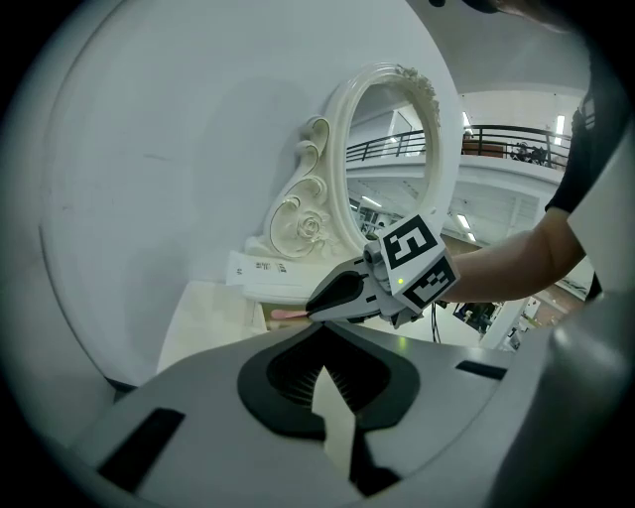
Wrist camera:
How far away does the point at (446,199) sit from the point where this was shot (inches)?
Depth: 26.7 in.

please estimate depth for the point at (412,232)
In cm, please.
14.2 cm, roughly.

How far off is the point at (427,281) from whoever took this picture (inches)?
It's roughly 4.7 in from the lens.

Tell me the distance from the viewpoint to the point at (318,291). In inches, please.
Approximately 8.8 in.

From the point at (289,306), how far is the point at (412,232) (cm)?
Just about 20.2 cm.

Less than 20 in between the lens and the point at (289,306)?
yep

